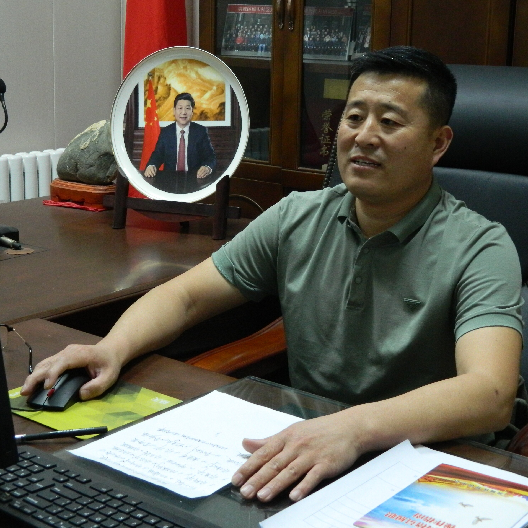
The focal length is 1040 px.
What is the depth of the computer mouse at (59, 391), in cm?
151.7
